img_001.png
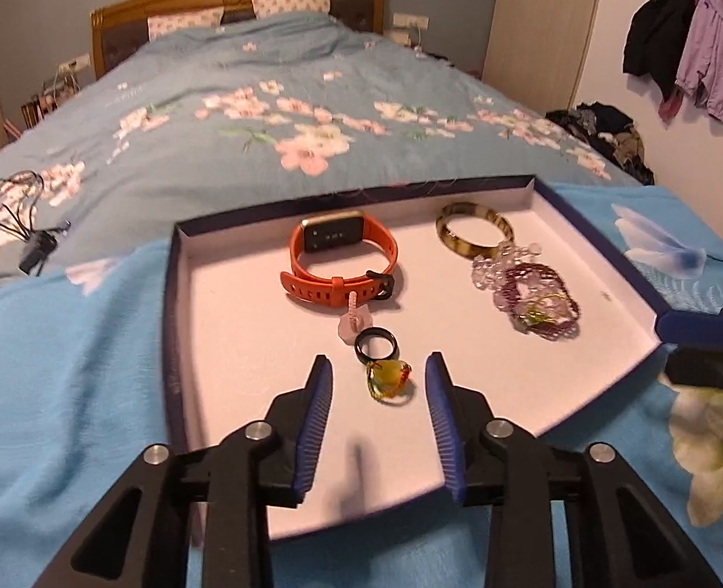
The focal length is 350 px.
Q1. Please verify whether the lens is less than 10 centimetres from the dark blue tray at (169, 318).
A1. no

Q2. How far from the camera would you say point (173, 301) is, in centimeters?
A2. 16.6 centimetres

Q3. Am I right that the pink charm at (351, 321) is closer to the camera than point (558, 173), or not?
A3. yes

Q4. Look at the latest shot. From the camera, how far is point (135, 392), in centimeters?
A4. 14.8 centimetres

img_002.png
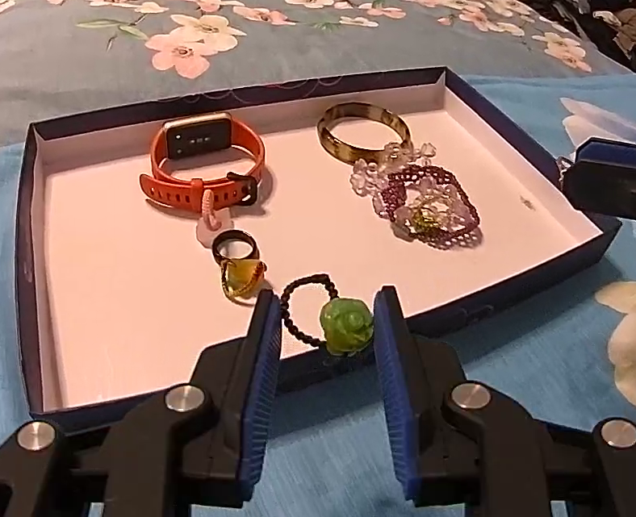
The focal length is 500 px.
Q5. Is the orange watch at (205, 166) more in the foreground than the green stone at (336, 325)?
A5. no

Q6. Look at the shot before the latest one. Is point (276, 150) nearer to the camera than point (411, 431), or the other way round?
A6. point (411, 431)

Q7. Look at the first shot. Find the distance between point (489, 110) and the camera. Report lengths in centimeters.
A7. 79.4 centimetres

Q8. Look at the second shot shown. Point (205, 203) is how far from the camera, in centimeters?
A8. 24.7 centimetres

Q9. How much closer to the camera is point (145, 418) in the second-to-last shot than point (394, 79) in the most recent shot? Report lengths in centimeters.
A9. 19.8 centimetres

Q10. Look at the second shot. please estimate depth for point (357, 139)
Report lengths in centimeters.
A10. 31.9 centimetres

